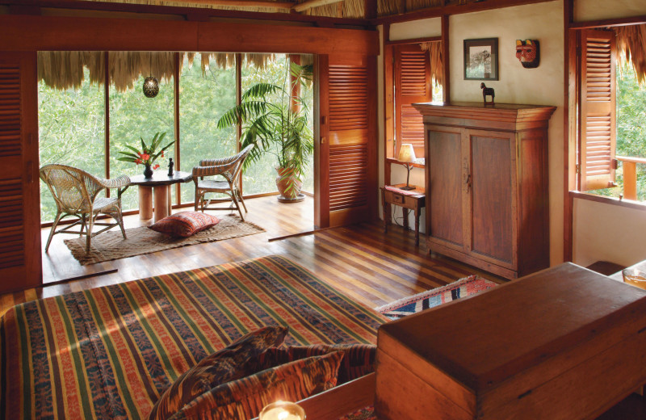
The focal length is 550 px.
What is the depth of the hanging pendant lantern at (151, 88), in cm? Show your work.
Edge pixels: (150, 76), (150, 98)
Physical size: about 28.8 cm
Size in pixels = 98 - 76 = 22 px
Distance from the camera = focal length * physical size / size in pixels = 550 * 28.8 / 22 = 720.0 cm
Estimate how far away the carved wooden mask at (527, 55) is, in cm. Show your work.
Edge pixels: (527, 39), (527, 68)
Physical size: about 24.3 cm
Size in pixels = 68 - 39 = 29 px
Distance from the camera = focal length * physical size / size in pixels = 550 * 24.3 / 29 = 460.9 cm
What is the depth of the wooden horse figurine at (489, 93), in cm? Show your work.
Edge pixels: (482, 82), (486, 105)
Physical size: about 20.8 cm
Size in pixels = sqrt((486 - 482)^2 + (105 - 82)^2) = 23 px
Distance from the camera = focal length * physical size / size in pixels = 550 * 20.8 / 23 = 497.4 cm
